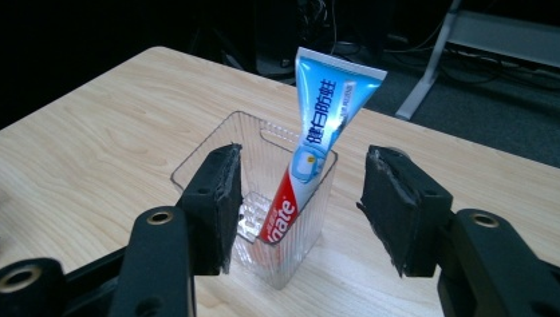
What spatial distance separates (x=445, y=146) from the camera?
38.7cm

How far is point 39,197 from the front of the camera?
14.40 inches

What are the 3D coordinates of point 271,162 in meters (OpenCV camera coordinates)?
(-0.009, 0.004, 0.293)

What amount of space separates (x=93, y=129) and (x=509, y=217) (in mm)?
566

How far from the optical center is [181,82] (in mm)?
526

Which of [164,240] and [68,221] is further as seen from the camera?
[68,221]

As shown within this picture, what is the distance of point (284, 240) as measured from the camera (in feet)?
0.658

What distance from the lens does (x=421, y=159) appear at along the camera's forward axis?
37.2cm

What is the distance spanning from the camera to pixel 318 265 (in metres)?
0.286

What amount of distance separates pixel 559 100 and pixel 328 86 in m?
1.826

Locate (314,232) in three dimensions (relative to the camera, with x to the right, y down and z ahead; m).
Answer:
(0.032, 0.070, 0.276)

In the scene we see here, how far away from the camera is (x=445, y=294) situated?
6.8 cm

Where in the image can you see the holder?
[264, 198]

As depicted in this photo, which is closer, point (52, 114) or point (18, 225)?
point (18, 225)

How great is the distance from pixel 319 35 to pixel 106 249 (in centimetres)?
171.3

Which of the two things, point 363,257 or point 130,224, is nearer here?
point 363,257

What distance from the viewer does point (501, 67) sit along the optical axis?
163.4cm

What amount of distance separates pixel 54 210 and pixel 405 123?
0.475m
